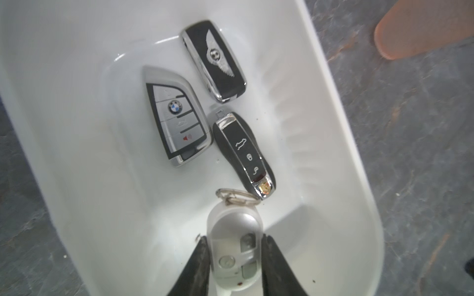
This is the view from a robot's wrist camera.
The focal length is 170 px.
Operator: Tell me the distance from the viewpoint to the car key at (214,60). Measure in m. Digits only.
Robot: 0.138
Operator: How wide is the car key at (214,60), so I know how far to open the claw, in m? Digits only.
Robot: 0.032
